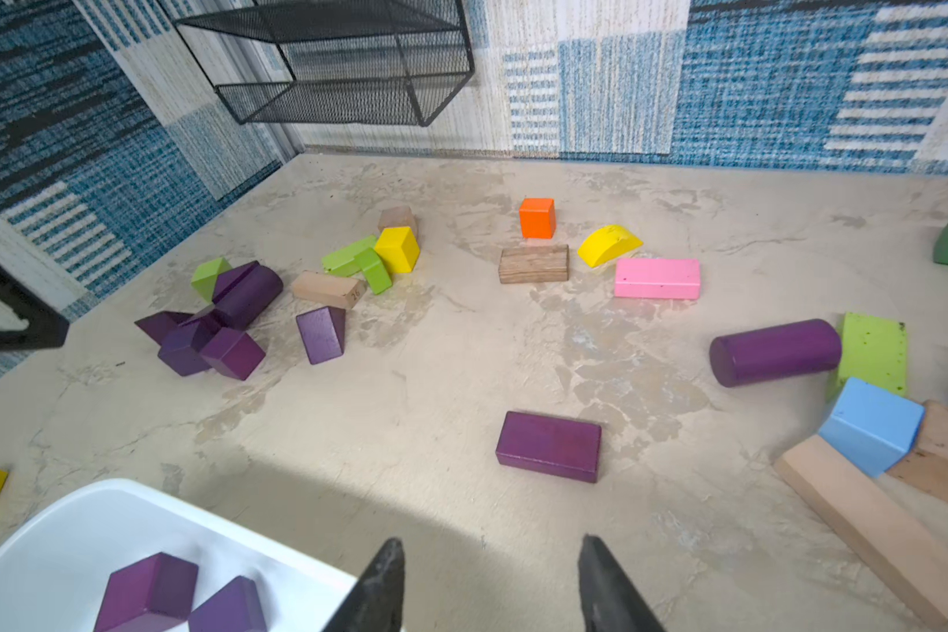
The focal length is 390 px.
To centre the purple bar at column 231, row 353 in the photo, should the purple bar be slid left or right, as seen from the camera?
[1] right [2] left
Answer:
1
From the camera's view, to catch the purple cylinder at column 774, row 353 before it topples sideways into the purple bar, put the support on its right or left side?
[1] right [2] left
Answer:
2
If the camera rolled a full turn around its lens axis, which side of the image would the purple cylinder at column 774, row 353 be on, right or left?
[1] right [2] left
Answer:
1
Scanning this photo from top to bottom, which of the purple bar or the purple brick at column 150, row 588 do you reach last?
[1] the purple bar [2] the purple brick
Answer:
2
